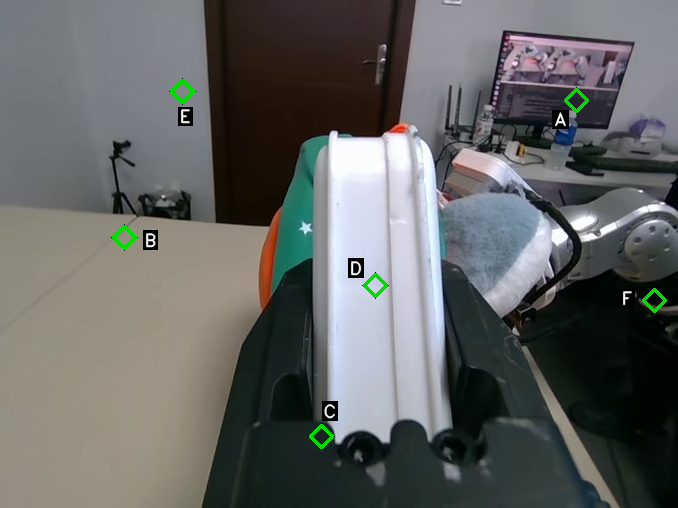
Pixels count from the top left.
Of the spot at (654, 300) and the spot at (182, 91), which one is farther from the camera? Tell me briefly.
Farther: the spot at (182, 91)

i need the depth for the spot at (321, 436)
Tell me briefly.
Its depth is about 6.3 cm.

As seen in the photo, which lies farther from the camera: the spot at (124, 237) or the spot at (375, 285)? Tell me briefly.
I'd go with the spot at (124, 237).

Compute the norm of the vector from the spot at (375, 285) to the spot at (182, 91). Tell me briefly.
Just about 223.5 cm.

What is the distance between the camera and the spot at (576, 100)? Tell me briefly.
Roughly 175.0 cm from the viewpoint.

